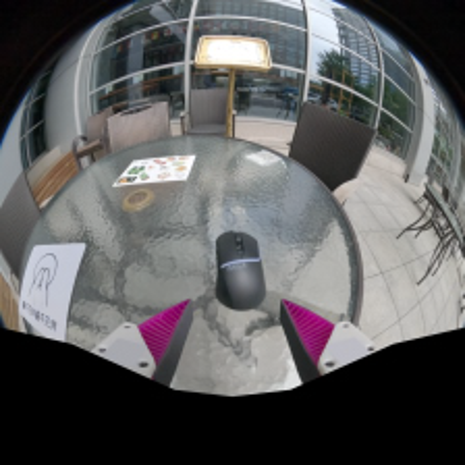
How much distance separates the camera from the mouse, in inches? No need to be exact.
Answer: 8 inches.
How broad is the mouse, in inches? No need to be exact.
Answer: 2 inches.
